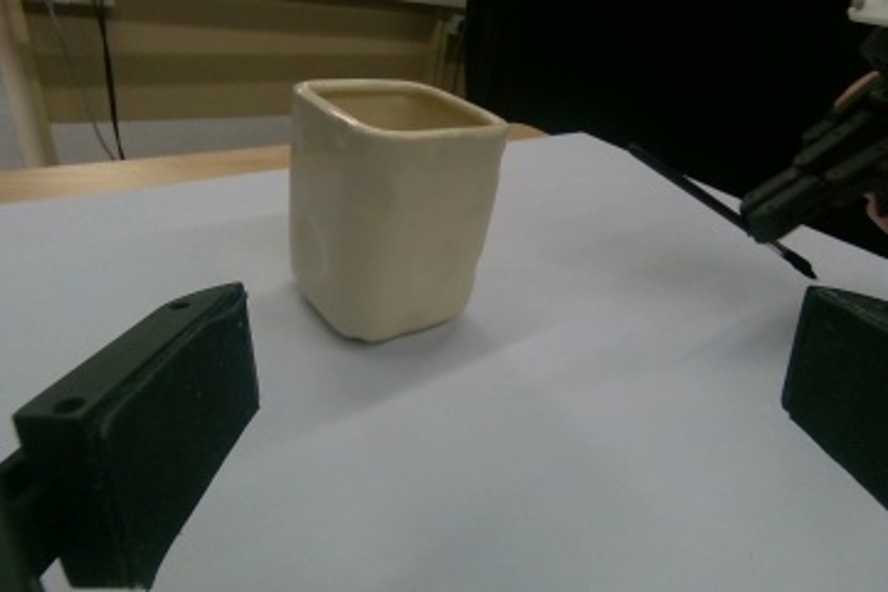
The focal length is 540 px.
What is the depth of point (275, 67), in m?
1.537
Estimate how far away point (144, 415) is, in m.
0.064
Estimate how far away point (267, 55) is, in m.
1.504
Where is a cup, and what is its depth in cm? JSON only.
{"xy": [395, 144], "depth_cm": 20.8}
